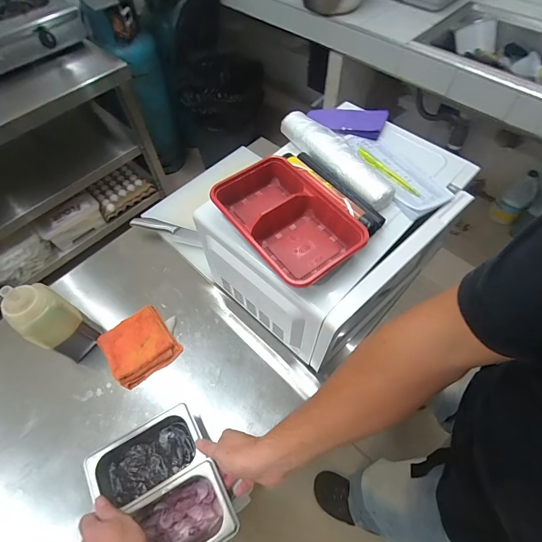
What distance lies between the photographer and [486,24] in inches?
45.60

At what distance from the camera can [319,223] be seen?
50.9 cm

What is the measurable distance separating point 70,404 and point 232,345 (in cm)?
30.7

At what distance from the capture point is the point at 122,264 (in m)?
0.736

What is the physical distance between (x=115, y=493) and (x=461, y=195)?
71.8 cm

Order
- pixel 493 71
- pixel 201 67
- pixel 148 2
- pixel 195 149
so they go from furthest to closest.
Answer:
1. pixel 195 149
2. pixel 201 67
3. pixel 148 2
4. pixel 493 71

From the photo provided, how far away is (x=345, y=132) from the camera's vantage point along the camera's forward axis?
2.021ft

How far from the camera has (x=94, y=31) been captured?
134.5 centimetres

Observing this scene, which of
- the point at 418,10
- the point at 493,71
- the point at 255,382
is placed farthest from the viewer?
the point at 418,10

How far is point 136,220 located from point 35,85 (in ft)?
3.002

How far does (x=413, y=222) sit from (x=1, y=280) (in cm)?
156.4

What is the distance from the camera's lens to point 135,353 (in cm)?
63.2

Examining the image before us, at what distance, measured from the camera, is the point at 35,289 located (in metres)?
0.525

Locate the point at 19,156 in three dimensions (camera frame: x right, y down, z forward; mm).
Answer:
(-1205, -548, 1592)

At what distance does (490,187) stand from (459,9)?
2.499 ft

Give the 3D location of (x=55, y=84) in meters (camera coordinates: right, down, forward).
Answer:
(-0.818, -0.707, 1.262)

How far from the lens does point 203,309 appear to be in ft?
2.293

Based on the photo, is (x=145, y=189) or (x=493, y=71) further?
(x=145, y=189)

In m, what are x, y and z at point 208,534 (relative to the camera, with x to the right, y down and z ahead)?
(-0.094, 0.396, 0.500)

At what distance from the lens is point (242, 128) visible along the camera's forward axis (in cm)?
162.6

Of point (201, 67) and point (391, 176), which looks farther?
point (201, 67)

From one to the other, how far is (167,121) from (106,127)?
0.323m

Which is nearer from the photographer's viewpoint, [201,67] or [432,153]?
[432,153]
